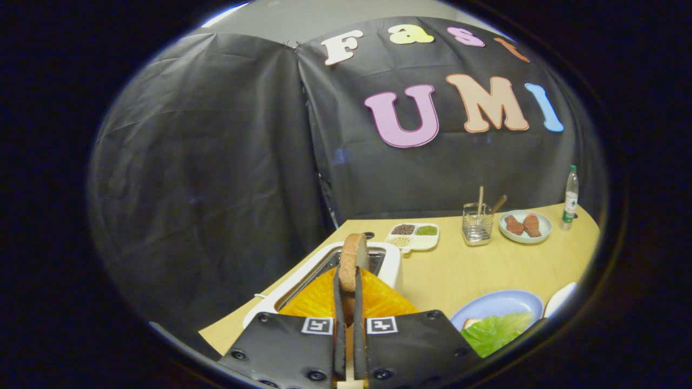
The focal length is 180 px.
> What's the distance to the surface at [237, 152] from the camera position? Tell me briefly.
The camera is separated from the surface at [237, 152] by 48.9 centimeters.
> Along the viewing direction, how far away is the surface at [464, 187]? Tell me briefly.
The range from the camera to the surface at [464, 187] is 66.1 centimeters.
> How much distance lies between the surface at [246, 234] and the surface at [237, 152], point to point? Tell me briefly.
The Euclidean distance from the surface at [246, 234] to the surface at [237, 152] measures 31.6 centimeters.
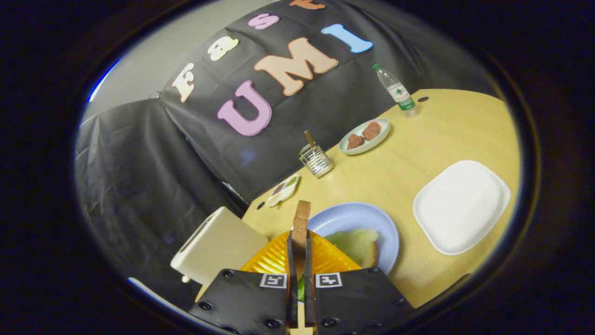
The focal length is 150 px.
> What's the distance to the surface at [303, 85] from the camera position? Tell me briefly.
The camera is separated from the surface at [303, 85] by 67.7 centimeters.
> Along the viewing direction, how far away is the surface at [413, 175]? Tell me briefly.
The range from the camera to the surface at [413, 175] is 23.0 centimeters.
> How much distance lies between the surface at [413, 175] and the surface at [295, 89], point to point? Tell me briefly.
The Euclidean distance from the surface at [413, 175] to the surface at [295, 89] measures 73.0 centimeters.
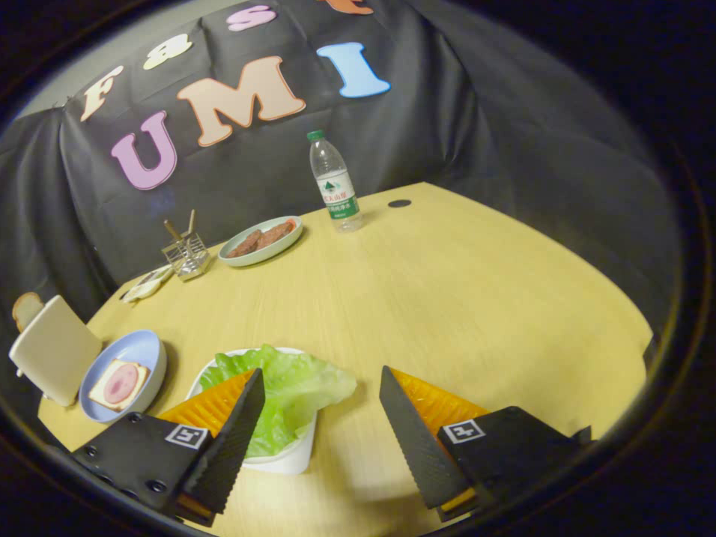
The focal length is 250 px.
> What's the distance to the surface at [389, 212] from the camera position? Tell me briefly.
The camera is separated from the surface at [389, 212] by 52.6 centimeters.
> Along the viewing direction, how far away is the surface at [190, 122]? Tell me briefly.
The range from the camera to the surface at [190, 122] is 54.1 centimeters.
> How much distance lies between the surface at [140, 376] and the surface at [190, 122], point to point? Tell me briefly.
The Euclidean distance from the surface at [140, 376] to the surface at [190, 122] measures 86.6 centimeters.
